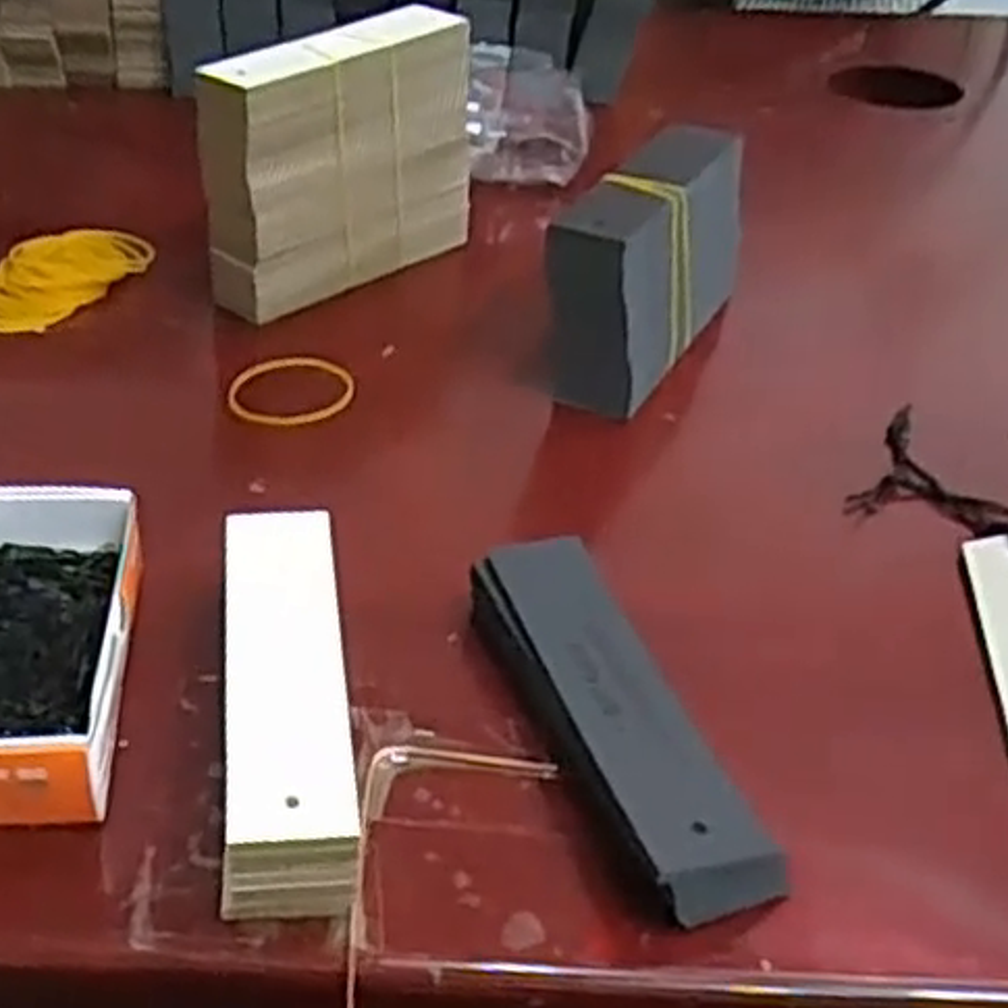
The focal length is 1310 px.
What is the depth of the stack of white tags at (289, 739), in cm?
36.9
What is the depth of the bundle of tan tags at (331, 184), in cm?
57.8
